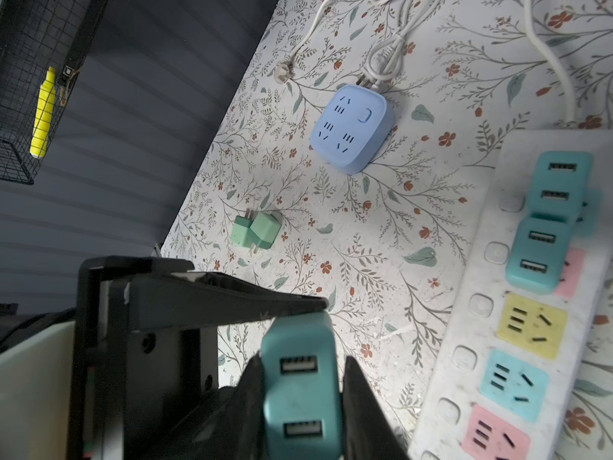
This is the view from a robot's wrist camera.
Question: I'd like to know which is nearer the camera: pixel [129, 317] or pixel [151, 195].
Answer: pixel [129, 317]

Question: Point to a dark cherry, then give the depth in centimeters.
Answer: not found

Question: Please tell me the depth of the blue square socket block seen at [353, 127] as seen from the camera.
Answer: 33.0cm

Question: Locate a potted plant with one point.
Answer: not in the image

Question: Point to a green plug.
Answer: [257, 230]

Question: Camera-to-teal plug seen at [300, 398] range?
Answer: 8.3cm

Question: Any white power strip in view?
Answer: yes

